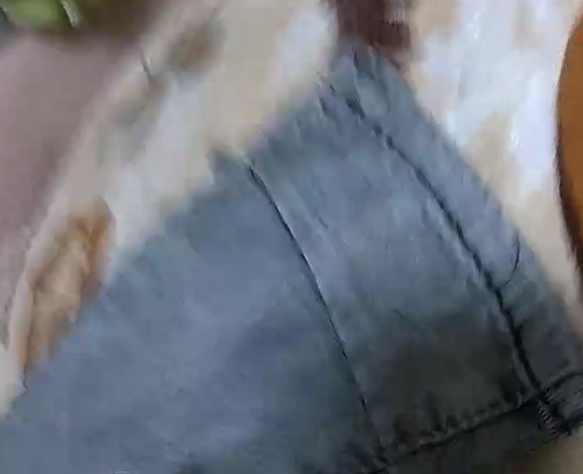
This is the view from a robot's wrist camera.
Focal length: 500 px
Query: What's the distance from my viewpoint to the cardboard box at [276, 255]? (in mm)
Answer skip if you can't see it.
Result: skip
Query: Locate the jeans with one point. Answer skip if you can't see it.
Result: [370, 293]
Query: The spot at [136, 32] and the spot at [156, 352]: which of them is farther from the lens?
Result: The spot at [136, 32].
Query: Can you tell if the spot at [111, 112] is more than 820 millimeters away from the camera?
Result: No.
